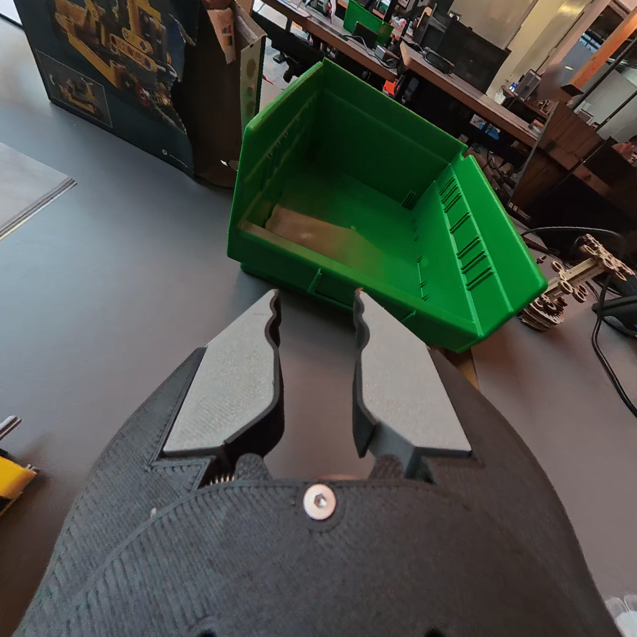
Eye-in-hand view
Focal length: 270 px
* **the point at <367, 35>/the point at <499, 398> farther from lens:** point at <367, 35>
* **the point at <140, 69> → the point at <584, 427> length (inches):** 18
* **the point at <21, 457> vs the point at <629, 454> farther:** point at <629, 454>
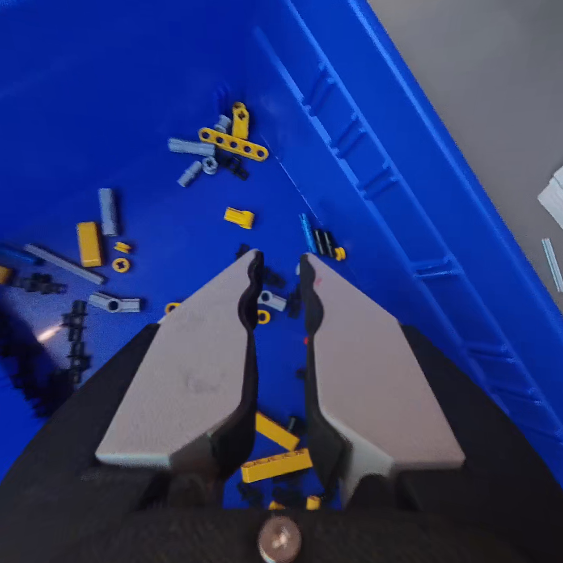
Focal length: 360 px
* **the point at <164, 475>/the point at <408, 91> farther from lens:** point at <408, 91>
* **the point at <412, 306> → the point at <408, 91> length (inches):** 4
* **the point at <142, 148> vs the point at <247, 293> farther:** point at <142, 148>
